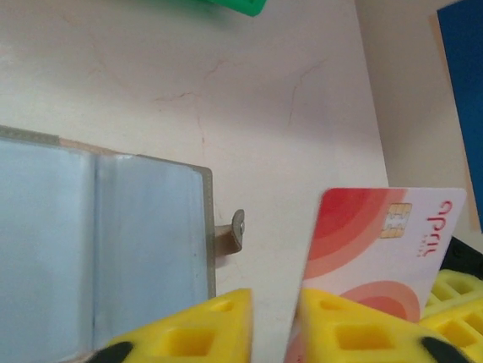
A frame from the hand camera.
1. Must the jaws be moved left so they line up with the flat grey-taupe folding card holder seen at <101, 258>? Reply YES or NO.
YES.
2. Find how much the gold chip seen at <398, 220> is above or below the end effector axis, per the wrist camera. In cm, please. Round it. Spell it out.
Up: two centimetres.
3. Would a 3 centimetres advance of the TCP along its approach vector fall short of the flat grey-taupe folding card holder seen at <101, 258>? Reply YES or NO.
YES.
4. Is the gripper more to the left than the gold chip seen at <398, 220> is? Reply YES or NO.
YES.
